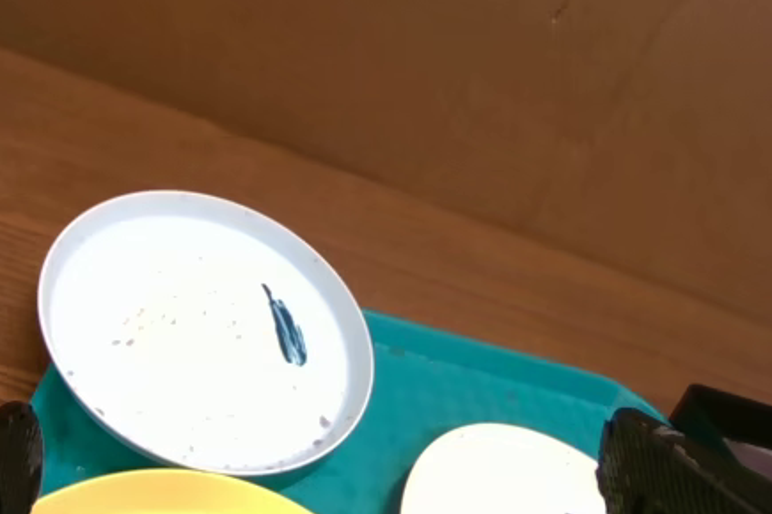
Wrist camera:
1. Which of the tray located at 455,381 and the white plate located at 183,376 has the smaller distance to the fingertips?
Closest is the white plate.
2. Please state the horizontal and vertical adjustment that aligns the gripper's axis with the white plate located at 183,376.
Shift 69 mm to the left and 121 mm down.
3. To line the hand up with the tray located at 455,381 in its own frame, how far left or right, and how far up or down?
To center the tray located at 455,381 on the tool axis, the gripper moves 89 mm to the right and 189 mm down.
